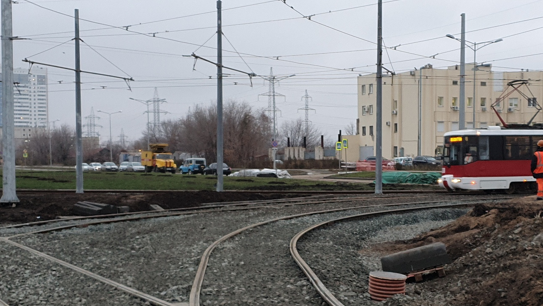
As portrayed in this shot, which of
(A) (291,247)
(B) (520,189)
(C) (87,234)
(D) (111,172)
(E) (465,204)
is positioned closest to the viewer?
(A) (291,247)

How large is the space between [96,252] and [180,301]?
16.3ft

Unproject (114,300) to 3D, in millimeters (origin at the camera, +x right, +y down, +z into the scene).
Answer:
(-2062, 1944, 9057)

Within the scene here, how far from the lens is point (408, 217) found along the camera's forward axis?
62.5 ft

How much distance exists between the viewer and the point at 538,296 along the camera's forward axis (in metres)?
8.67

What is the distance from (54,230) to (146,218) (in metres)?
2.98

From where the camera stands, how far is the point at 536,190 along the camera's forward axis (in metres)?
27.4

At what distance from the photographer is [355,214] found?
61.8ft

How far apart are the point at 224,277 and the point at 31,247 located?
5.53m

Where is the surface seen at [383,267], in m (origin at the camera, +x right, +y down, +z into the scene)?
(1.75, 1.79, 10.47)

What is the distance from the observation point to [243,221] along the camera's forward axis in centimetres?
1704

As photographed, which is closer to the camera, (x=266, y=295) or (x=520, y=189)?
(x=266, y=295)

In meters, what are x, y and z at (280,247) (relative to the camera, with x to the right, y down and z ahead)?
(0.19, 1.78, 12.82)

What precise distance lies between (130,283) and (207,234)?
15.2 ft

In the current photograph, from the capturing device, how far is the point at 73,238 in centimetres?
1524

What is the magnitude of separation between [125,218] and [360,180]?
1007 inches

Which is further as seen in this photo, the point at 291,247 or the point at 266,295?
the point at 291,247

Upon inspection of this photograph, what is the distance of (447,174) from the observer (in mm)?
26826

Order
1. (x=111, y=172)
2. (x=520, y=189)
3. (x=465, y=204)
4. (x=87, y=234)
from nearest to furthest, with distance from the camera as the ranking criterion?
1. (x=87, y=234)
2. (x=465, y=204)
3. (x=520, y=189)
4. (x=111, y=172)

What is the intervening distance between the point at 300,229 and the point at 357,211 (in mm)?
4857

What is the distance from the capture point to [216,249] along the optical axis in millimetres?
12592

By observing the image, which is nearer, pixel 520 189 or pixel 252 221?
pixel 252 221

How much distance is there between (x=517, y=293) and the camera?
353 inches
